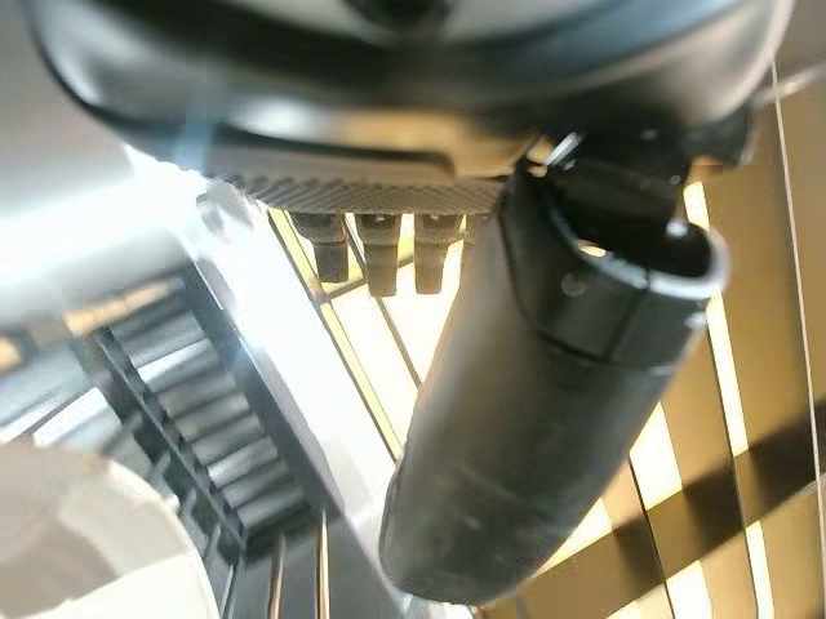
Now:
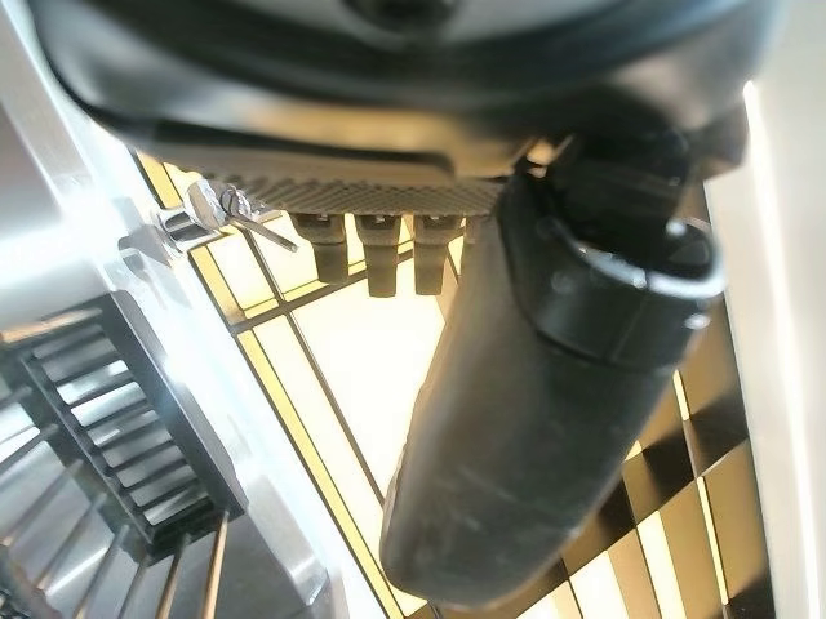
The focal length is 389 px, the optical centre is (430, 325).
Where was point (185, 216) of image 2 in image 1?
hidden
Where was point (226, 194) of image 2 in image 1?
hidden
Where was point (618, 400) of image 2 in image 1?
on the gripper
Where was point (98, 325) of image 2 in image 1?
[180, 300]
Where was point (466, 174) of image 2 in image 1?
on the gripper
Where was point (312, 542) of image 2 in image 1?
hidden
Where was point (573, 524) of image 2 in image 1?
on the gripper
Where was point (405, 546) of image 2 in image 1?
on the gripper
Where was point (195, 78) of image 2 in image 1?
on the gripper
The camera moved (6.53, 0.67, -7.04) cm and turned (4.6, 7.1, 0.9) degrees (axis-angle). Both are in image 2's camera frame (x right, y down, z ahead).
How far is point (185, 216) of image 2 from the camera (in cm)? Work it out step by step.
Same point in image 1: hidden, so can't triangulate
Depth by eye ≈ 36.3 cm
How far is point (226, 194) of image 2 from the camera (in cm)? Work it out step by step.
Same point in image 1: hidden, so can't triangulate
Depth by eye ≈ 35.7 cm
